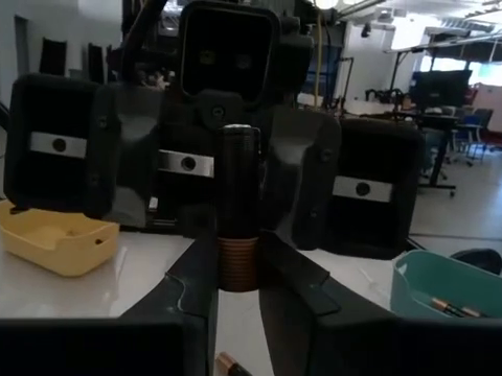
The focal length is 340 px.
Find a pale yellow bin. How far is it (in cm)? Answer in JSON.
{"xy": [66, 241], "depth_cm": 38.7}
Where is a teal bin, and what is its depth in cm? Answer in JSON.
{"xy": [431, 276], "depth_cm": 42.9}
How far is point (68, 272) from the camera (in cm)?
40.3
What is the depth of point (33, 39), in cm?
536.3
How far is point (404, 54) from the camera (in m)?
4.955
